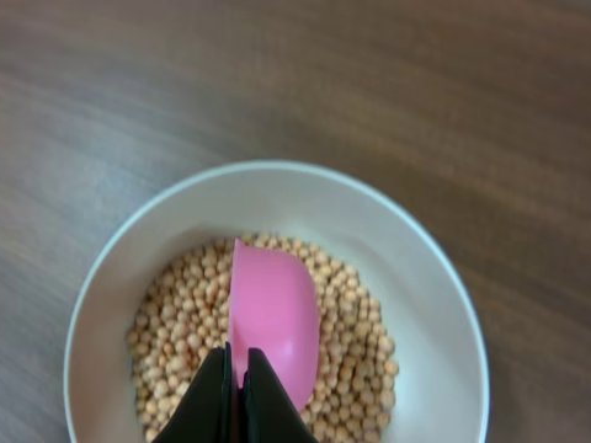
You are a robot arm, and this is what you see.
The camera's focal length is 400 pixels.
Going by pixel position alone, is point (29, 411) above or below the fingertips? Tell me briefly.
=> In the photo, point (29, 411) is below the fingertips.
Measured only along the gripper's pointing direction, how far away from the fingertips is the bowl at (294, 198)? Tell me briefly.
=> Roughly 11.5 cm ahead of the tips.
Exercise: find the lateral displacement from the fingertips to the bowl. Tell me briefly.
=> Something like 2.8 cm right.
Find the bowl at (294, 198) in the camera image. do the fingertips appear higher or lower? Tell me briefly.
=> The fingertips are lower in the camera image.
